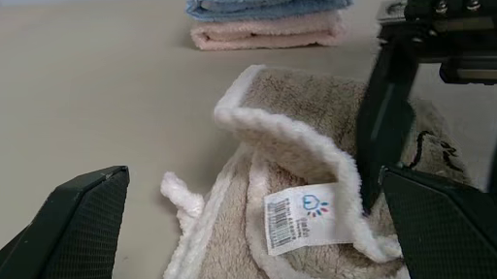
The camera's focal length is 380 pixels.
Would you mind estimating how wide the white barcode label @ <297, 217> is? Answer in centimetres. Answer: Roughly 3 centimetres
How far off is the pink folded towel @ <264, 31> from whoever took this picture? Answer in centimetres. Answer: Roughly 38 centimetres
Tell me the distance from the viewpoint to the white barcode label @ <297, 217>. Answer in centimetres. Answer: Roughly 15 centimetres
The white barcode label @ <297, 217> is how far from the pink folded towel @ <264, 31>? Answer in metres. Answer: Roughly 0.28 metres
